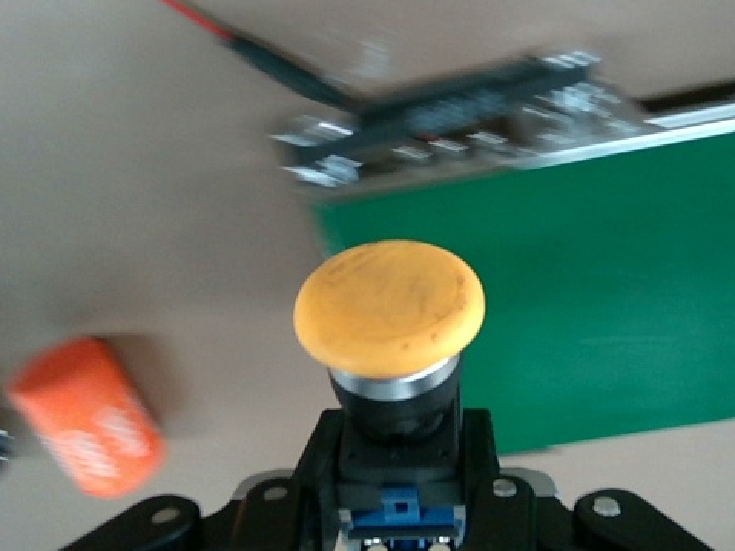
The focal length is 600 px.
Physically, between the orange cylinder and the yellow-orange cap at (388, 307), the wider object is the orange cylinder.
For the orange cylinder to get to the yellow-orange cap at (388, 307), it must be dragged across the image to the right.
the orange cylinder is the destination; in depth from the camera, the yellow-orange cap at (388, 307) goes farther
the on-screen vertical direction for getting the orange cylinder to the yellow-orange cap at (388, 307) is up
